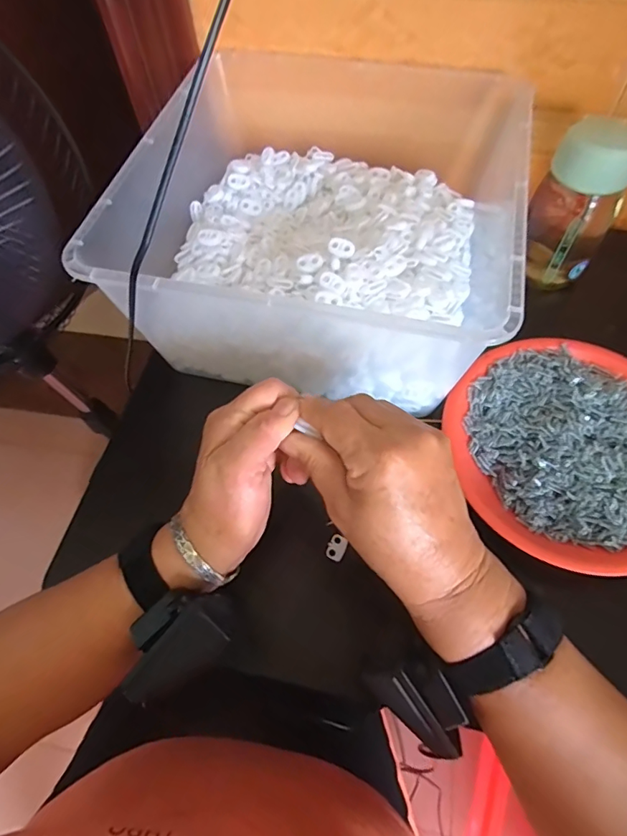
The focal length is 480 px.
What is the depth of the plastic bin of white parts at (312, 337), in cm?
42.7
